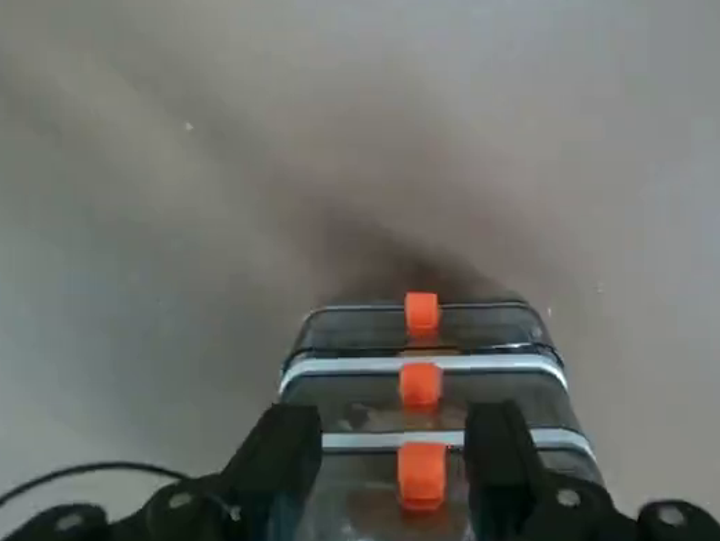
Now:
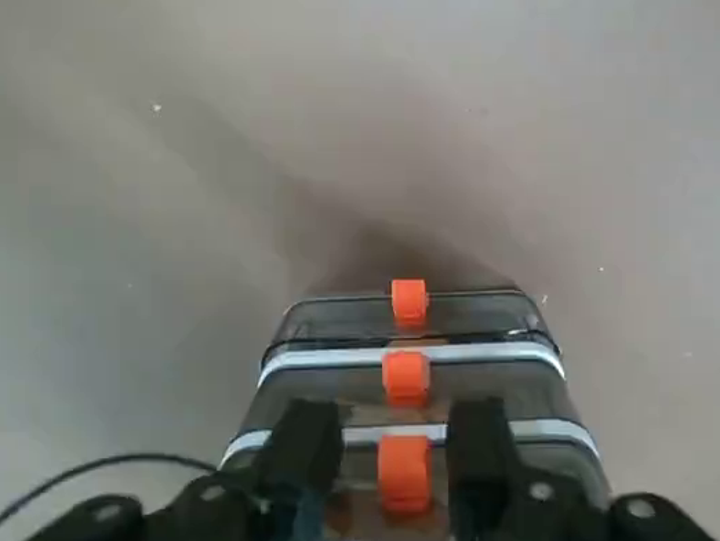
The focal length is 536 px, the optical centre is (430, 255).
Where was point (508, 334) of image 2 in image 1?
[514, 346]
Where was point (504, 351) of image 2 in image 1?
[511, 362]
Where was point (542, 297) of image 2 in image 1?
[546, 310]
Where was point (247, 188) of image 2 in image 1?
[270, 203]
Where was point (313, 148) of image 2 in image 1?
[333, 167]
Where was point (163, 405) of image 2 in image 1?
[182, 405]
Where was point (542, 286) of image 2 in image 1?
[548, 298]
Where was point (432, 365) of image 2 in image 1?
[445, 374]
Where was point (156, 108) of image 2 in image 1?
[186, 127]
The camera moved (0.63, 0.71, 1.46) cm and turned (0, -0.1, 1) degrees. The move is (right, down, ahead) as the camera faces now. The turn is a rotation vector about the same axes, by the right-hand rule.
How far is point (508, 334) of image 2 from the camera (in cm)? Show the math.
Same point in image 1: (514, 346)
Lens distortion: small
With the camera's turn undone = (514, 346) rotated by (0, 0.1, -1) degrees = (517, 345)
Shift in y = 345 - 334 = 11 px
Pixels from centre = 345 - 255 = 90 px
Depth = (focal length × move down - pixels from centre × move ahead) / shift = (536 × 0.71 - 90 × 1.46) / 11 = (380.56 - 131.4) / 11 = 249.16 / 11 = 22.7 cm
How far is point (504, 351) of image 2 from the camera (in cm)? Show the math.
Same point in image 1: (511, 362)
Lens distortion: small
With the camera's turn undone = (511, 362) rotated by (0, 0.1, -1) degrees = (514, 361)
Shift in x = 514 - 504 = 10 px
Pixels from centre = 514 - 430 = 84 px
Depth = (focal length × move right - pixels from centre × move ahead) / shift = (536 × 0.63 - 84 × 1.46) / 10 = (337.68 - 122.64) / 10 = 215.04 / 10 = 21.5 cm
